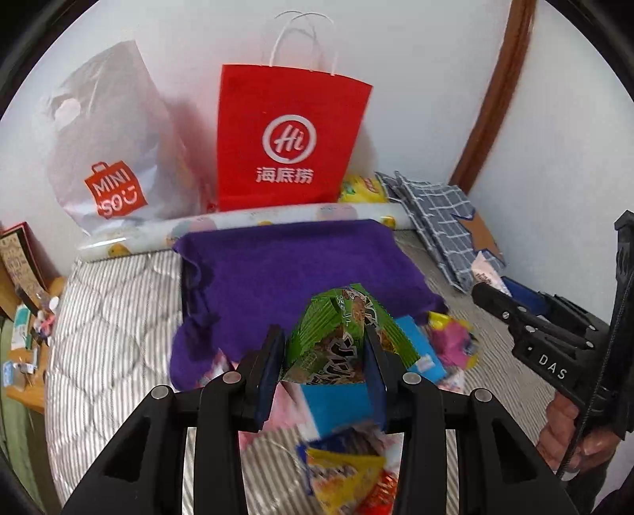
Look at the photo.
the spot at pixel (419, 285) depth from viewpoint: 0.348 metres
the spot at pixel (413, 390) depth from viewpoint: 0.067 metres
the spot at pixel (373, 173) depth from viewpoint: 0.588 metres
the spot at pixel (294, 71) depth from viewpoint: 0.258 metres
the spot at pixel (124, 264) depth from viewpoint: 0.291 metres
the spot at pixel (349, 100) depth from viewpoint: 0.311 metres
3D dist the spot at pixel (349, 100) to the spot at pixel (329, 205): 0.189 metres
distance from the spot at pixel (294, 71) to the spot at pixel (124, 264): 0.384 metres
